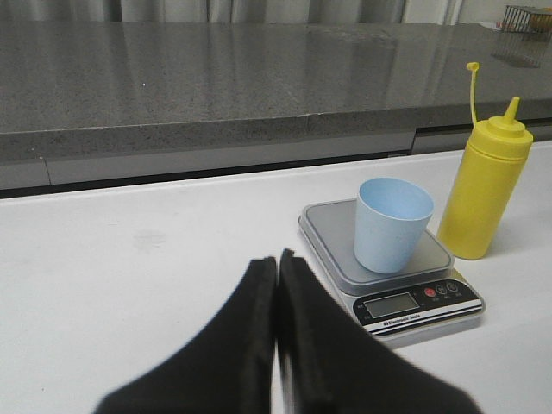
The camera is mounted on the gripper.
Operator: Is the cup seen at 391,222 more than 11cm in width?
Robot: Nope.
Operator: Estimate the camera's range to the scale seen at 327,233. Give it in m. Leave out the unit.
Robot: 0.506
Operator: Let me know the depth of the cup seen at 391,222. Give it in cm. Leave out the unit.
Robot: 40.0
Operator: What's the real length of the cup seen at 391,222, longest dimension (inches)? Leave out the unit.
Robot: 4.0
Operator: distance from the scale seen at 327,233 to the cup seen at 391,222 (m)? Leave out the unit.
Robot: 0.118
